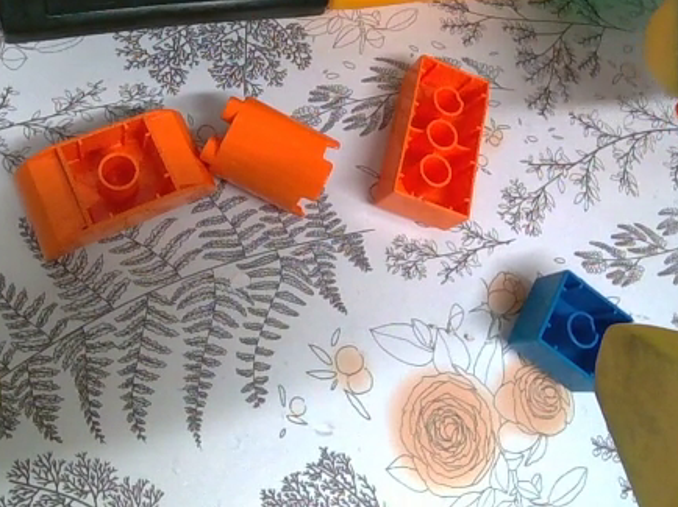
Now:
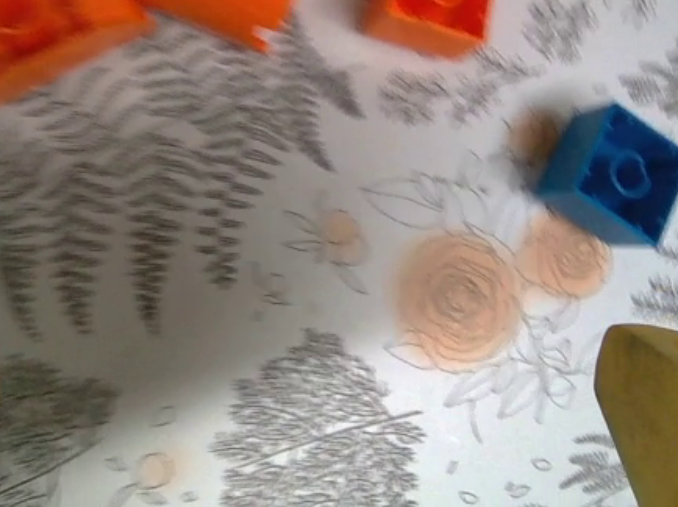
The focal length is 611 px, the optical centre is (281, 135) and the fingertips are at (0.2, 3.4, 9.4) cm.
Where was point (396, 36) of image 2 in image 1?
[399, 209]
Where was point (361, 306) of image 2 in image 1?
[366, 430]
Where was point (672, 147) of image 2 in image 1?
[615, 309]
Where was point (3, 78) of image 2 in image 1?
[102, 222]
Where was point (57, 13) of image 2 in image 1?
[149, 175]
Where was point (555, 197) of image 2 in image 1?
[524, 346]
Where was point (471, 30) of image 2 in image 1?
[457, 208]
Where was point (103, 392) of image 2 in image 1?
[151, 492]
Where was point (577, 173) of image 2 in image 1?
[541, 326]
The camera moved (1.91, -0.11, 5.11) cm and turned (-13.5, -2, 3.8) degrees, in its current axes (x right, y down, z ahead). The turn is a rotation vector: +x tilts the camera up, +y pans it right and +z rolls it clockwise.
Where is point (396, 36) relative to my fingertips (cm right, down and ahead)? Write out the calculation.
Same point in image 1: (399, 209)
Lens distortion: small
Corrected for the turn = (399, 209) rotated by (13.5, 2, -3.8) degrees = (421, 56)
Disparity in x = 421 - 396 = 25 px
Pixels from centre = 421 - 281 = 140 px
Depth = (focal length * move right - pixels from centre * move ahead) / disparity = (611 * 1.91 - 140 * 5.11) / 25 = (1167.01 - 715.4) / 25 = 451.61 / 25 = 18.1 cm
Right of the camera = (x - centre x) * depth / focal length = (396 - 281) * 18.1 / 611 = 3.4 cm
Down from the camera = (y - centre y) * depth / focal length = (36 - 135) * 18.1 / 611 = -2.9 cm
From the fingertips = (right, down, depth) - fingertips = (3.4, -2.9, 18.1) - (0.2, 3.4, 9.4) = (3.2, -6.3, 8.7) cm
Would closing now pinch that exact spot? no
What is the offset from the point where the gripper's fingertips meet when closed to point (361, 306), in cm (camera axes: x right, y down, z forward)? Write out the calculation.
Same point in image 1: (366, 430)
Lens distortion: small
Corrected for the turn = (366, 430) rotated by (13.5, 2, -3.8) degrees = (394, 263)
Disparity in y = 263 - 306 = -43 px
Pixels from centre = 263 - 135 = 128 px
Depth = (focal length * move down - pixels from centre * move ahead) / disparity = (611 * (-0.11) - 128 * 5.11) / (-43) = (-67.21 - 654.08) / (-43) = -721.29 / (-43) = 16.8 cm
Right of the camera = (x - centre x) * depth / focal length = (361 - 281) * 16.8 / 611 = 2.2 cm
Down from the camera = (y - centre y) * depth / focal length = (306 - 135) * 16.8 / 611 = 4.7 cm
From the fingertips = (right, down, depth) - fingertips = (2.2, 4.7, 16.8) - (0.2, 3.4, 9.4) = (2.0, 1.3, 7.4) cm
Would closing now pinch that exact spot? no
